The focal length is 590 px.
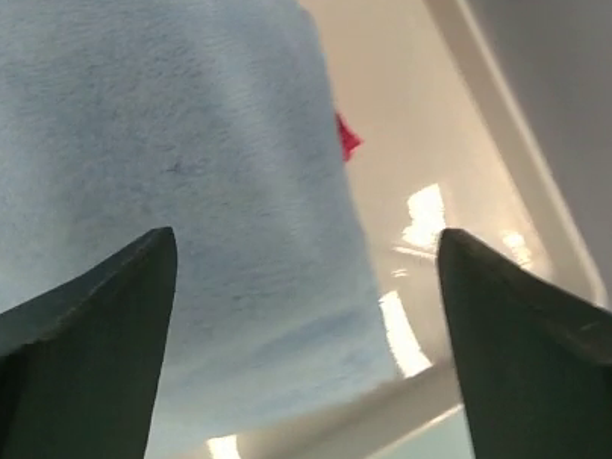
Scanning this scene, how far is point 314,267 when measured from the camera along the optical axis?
214mm

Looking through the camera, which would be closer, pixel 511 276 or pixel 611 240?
pixel 511 276

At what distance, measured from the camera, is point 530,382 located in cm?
9.8

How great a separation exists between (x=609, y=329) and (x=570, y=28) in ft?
0.558

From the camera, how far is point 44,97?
0.637 feet

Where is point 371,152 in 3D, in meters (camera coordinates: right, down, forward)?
(0.026, -0.031, 0.246)

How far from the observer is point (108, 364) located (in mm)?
111

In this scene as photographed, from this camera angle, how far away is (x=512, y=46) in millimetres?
260

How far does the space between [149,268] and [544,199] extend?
190mm

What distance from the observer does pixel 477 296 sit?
0.123 m

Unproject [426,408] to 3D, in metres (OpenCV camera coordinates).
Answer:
(0.051, 0.076, 0.263)

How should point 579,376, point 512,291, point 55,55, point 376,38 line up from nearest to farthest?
1. point 579,376
2. point 512,291
3. point 55,55
4. point 376,38

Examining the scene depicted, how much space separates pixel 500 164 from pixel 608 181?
0.044 meters

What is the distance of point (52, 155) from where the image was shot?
196 mm

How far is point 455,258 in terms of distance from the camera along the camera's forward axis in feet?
0.448

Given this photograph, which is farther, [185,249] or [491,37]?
[491,37]

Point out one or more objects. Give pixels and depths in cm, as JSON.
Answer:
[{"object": "light-blue towel", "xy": [74, 93], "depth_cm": 19.5}, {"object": "cream tray", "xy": [452, 124], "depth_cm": 25.1}]

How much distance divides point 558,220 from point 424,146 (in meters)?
0.071
